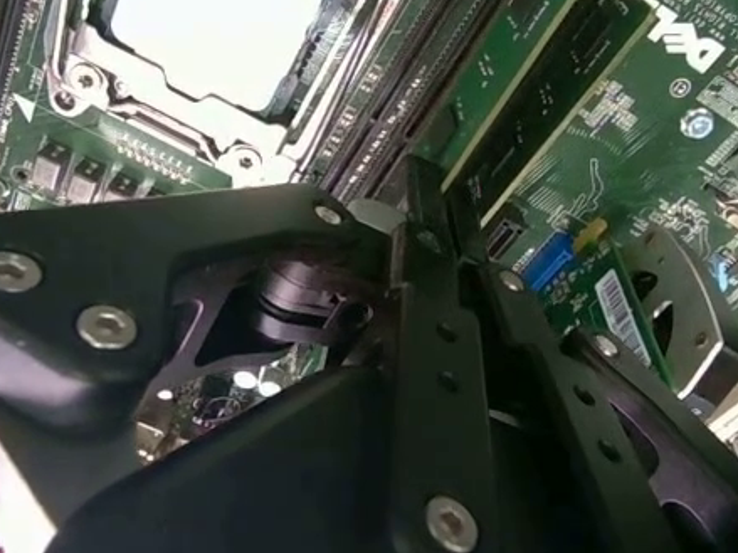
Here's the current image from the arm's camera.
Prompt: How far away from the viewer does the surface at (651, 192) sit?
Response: 18 centimeters

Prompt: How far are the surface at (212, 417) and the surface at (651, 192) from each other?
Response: 17 centimeters

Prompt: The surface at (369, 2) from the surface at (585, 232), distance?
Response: 9 centimeters

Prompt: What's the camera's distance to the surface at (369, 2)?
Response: 16 centimeters

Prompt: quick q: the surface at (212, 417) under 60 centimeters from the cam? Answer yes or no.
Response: Yes

